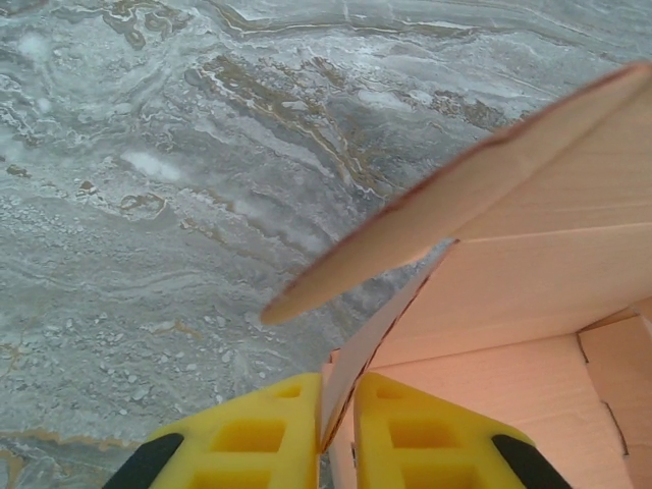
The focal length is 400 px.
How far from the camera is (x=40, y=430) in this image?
15.8 centimetres

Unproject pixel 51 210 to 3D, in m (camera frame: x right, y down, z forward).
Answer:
(-0.139, -0.017, 0.197)

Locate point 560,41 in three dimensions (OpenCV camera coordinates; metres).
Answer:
(0.208, -0.185, 0.358)

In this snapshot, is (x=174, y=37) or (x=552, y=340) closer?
(x=552, y=340)

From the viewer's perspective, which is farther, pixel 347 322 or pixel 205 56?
pixel 205 56

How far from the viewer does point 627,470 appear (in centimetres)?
18.8

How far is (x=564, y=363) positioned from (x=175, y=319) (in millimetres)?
194

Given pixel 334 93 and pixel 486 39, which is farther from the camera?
pixel 486 39

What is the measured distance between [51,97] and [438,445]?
0.867 ft

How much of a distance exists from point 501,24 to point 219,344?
35.6 cm

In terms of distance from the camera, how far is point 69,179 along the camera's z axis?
206mm

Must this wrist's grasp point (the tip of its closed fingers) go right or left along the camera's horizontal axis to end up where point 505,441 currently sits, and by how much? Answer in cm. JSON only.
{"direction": "right", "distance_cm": 2.6}

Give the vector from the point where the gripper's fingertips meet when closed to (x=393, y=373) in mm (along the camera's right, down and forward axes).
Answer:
(28, 24, 92)

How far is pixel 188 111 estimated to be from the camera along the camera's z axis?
0.787ft

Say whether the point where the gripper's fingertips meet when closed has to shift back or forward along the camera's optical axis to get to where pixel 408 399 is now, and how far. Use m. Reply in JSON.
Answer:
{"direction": "back", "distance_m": 0.017}

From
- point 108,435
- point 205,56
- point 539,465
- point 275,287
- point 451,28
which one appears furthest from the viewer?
point 451,28

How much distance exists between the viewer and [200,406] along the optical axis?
17.3 centimetres

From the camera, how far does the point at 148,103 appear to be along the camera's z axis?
23.6 centimetres

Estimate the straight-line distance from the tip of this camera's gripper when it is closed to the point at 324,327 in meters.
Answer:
0.11

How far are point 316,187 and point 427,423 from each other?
179mm

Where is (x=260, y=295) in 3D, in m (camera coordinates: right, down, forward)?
(-0.035, 0.025, 0.200)

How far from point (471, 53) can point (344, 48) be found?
0.355 feet

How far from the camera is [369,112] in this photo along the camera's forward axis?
0.27 metres

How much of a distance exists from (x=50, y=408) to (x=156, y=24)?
23.8 cm

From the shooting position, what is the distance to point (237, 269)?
0.668 feet

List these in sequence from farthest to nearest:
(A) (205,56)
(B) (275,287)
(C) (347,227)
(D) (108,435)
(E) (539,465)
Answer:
(A) (205,56)
(C) (347,227)
(B) (275,287)
(D) (108,435)
(E) (539,465)

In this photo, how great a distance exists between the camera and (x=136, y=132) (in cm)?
22.6
